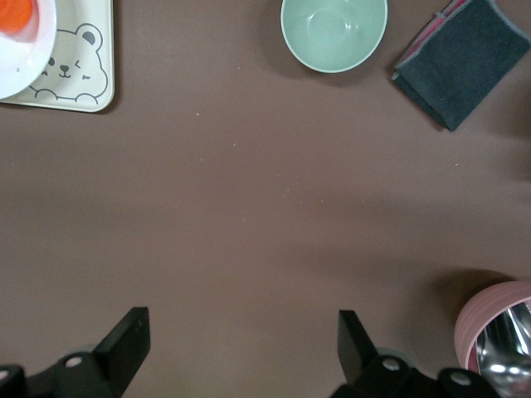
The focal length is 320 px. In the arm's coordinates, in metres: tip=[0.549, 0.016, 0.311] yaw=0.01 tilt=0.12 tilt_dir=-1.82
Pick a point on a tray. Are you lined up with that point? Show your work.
Tray: pixel (76, 80)
Where the gripper would land: (264, 190)
Gap right in the picture ≈ -0.256 m
Gap up in the picture ≈ 0.158 m
Picture right, in the arm's axes = (cos(yaw), sin(yaw)) = (cos(0.01), sin(0.01)) = (1.000, 0.010)
Picture up, in the arm's axes = (-sin(yaw), cos(yaw)) = (-0.010, 1.000)
Move = gap right × picture right + gap up × picture up = -0.256 × (1.000, 0.010) + 0.158 × (-0.010, 1.000) = (-0.258, 0.155) m
New position = tip + move = (0.549, 0.016) + (-0.258, 0.155) = (0.291, 0.171) m
Length of the move = √((-0.258)² + 0.155²) = 0.301 m
Lined up (within 0.02 m)? 0.301 ≥ 0.02, so no
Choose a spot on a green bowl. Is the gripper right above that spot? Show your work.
Green bowl: pixel (330, 35)
Where the gripper would land: (264, 190)
Gap right in the picture ≈ 0.088 m
Gap up in the picture ≈ 0.207 m
Picture right, in the arm's axes = (cos(yaw), sin(yaw)) = (cos(0.01), sin(0.01)) = (1.000, 0.010)
Picture up, in the arm's axes = (-sin(yaw), cos(yaw)) = (-0.010, 1.000)
Move = gap right × picture right + gap up × picture up = 0.088 × (1.000, 0.010) + 0.207 × (-0.010, 1.000) = (0.086, 0.208) m
New position = tip + move = (0.549, 0.016) + (0.086, 0.208) = (0.635, 0.224) m
Length of the move = √(0.086² + 0.208²) = 0.225 m
Lined up (within 0.02 m)? 0.225 ≥ 0.02, so no
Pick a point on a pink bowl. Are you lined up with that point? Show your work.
Pink bowl: pixel (496, 298)
Where the gripper would land: (264, 190)
Gap right in the picture ≈ 0.311 m
Gap up in the picture ≈ -0.135 m
Picture right, in the arm's axes = (cos(yaw), sin(yaw)) = (cos(0.01), sin(0.01)) = (1.000, 0.010)
Picture up, in the arm's axes = (-sin(yaw), cos(yaw)) = (-0.010, 1.000)
Move = gap right × picture right + gap up × picture up = 0.311 × (1.000, 0.010) + (-0.135) × (-0.010, 1.000) = (0.312, -0.132) m
New position = tip + move = (0.549, 0.016) + (0.312, -0.132) = (0.861, -0.116) m
Length of the move = √(0.312² + (-0.132)²) = 0.339 m
Lined up (within 0.02 m)? 0.339 ≥ 0.02, so no
